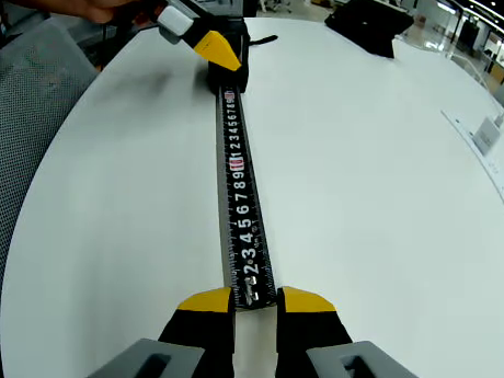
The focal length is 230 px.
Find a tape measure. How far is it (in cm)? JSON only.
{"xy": [252, 284], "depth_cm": 11.2}
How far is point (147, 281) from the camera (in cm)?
12.6
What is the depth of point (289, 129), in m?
0.22
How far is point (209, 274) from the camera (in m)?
0.13
